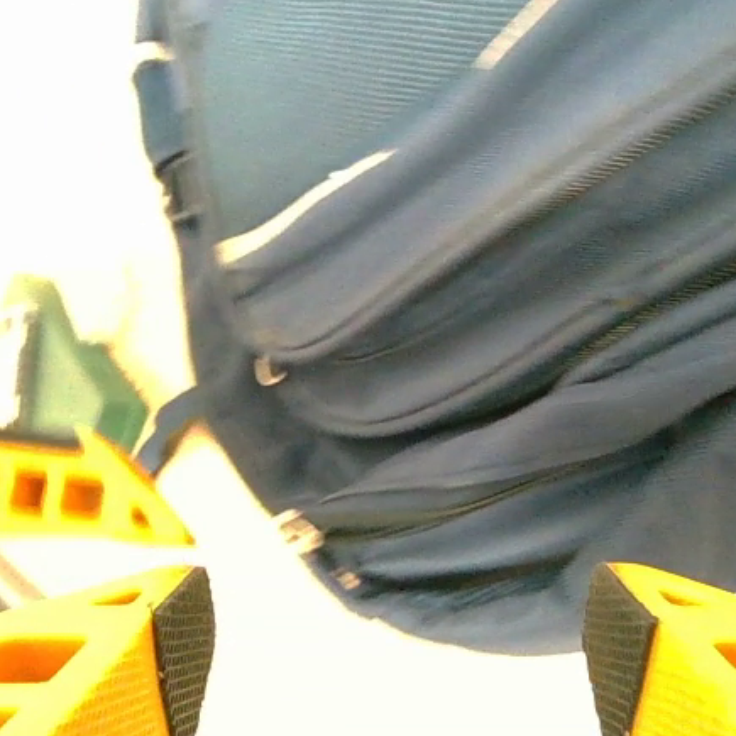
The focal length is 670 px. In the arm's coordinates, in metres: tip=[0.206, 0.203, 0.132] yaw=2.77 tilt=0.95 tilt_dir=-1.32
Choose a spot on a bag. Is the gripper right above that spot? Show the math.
Bag: pixel (559, 239)
Where the gripper would land: (580, 574)
Error right in the picture: about 0.003 m
Error up in the picture: about 0.072 m
Picture right, in the arm's axes = (cos(yaw), sin(yaw)) = (cos(2.77), sin(2.77)) = (-0.932, 0.363)
Picture up, in the arm's axes = (-sin(yaw), cos(yaw)) = (-0.363, -0.932)
Move = error right * picture right + error up * picture up = 0.003 * (-0.932, 0.363) + 0.072 * (-0.363, -0.932) = (-0.029, -0.066) m
New position = tip + move = (0.206, 0.203) + (-0.029, -0.066) = (0.177, 0.137) m
Distance to move = sqrt((-0.029)^2 + (-0.066)^2) = 0.072 m
Lined up (within 0.02 m)? 0.072 >= 0.02, so no
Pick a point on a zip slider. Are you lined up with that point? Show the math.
Zip slider: pixel (269, 376)
Where the gripper would land: (580, 574)
Error right in the picture: about -0.109 m
Error up in the picture: about 0.059 m
Picture right, in the arm's axes = (cos(yaw), sin(yaw)) = (cos(2.77), sin(2.77)) = (-0.932, 0.363)
Picture up, in the arm's axes = (-sin(yaw), cos(yaw)) = (-0.363, -0.932)
Move = error right * picture right + error up * picture up = -0.109 * (-0.932, 0.363) + 0.059 * (-0.363, -0.932) = (0.080, -0.095) m
New position = tip + move = (0.206, 0.203) + (0.080, -0.095) = (0.286, 0.108) m
Distance to move = sqrt(0.080^2 + (-0.095)^2) = 0.124 m
Lined up (within 0.02 m)? 0.124 >= 0.02, so no
